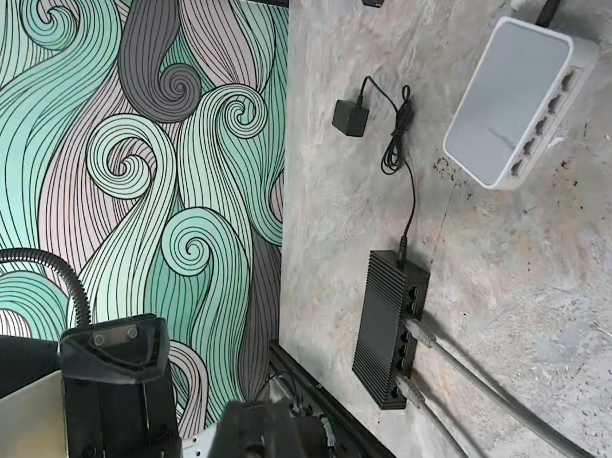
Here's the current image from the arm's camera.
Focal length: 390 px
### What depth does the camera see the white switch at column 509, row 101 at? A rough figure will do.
275 millimeters

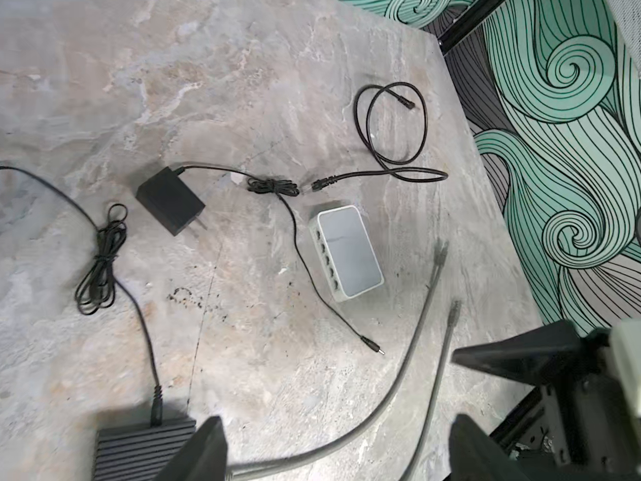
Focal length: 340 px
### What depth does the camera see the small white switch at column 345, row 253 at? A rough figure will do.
419 millimeters

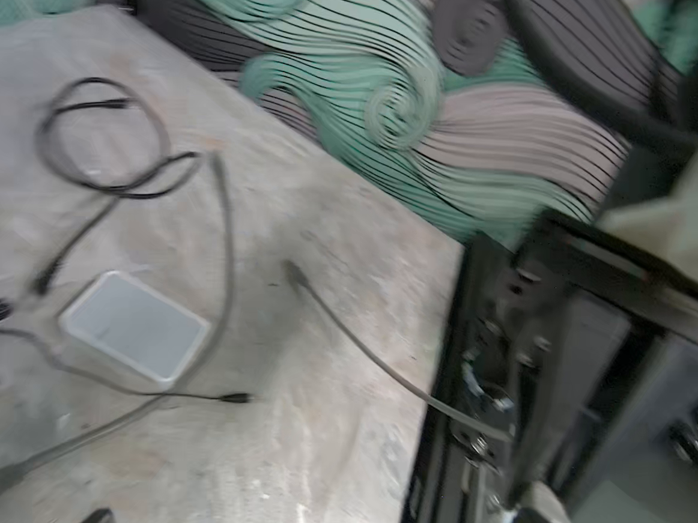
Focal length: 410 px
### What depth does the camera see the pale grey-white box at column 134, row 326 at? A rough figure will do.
353 millimeters

